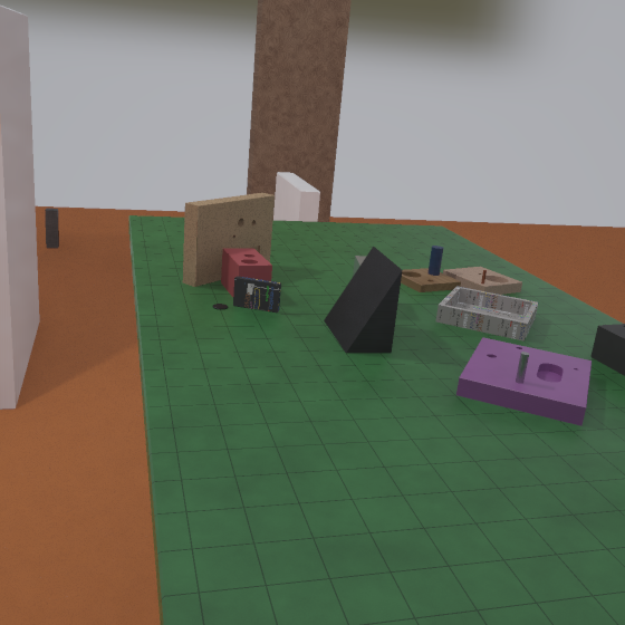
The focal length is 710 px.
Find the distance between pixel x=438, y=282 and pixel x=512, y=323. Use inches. 8
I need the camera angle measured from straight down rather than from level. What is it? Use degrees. 71
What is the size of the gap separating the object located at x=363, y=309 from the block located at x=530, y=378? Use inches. 4
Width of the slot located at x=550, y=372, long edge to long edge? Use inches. 1
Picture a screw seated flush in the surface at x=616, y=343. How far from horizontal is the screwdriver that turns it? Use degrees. 1
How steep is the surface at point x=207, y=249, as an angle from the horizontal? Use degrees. 90
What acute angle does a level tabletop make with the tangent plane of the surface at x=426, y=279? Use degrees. 2
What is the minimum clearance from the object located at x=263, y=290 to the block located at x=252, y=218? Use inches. 4
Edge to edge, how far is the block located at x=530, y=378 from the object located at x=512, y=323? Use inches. 3
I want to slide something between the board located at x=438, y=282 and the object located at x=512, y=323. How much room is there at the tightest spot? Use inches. 2
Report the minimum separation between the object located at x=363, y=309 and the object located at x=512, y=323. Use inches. 4
